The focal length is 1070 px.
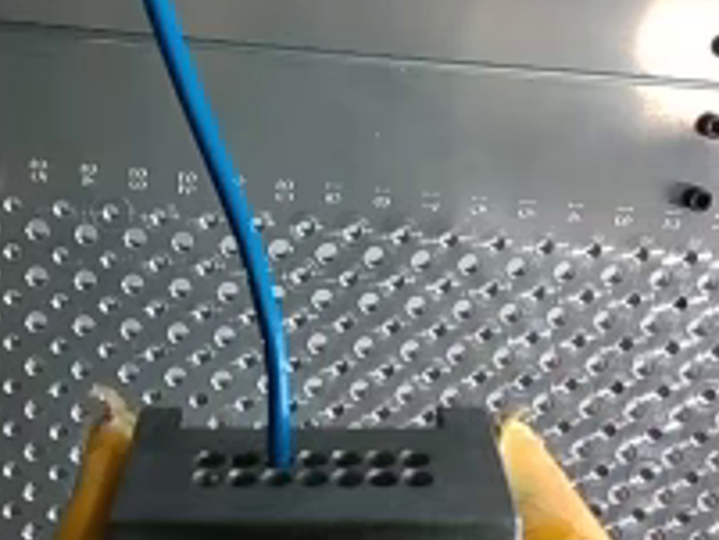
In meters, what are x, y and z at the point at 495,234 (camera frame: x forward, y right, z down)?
(0.450, 0.056, -0.015)

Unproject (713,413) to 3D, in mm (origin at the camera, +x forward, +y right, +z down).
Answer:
(478, 154, 63)

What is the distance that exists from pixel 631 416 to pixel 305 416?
14.2 centimetres

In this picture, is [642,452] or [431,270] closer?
[431,270]

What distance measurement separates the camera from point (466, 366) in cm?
46.5

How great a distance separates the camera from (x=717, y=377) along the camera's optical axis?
473 millimetres

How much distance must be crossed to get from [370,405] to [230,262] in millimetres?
88

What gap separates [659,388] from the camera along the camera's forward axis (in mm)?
476

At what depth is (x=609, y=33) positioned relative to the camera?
1.411 ft

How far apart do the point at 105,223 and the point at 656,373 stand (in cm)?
24.3

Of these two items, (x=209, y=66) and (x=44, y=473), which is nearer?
(x=209, y=66)

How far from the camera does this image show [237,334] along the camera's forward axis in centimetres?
45.4

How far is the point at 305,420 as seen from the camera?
1.538 ft

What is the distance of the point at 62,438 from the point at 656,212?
270mm

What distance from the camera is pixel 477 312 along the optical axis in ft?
1.504

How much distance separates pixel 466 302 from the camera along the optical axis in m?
0.461

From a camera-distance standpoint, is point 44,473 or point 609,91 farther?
point 44,473

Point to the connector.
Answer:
[312, 477]
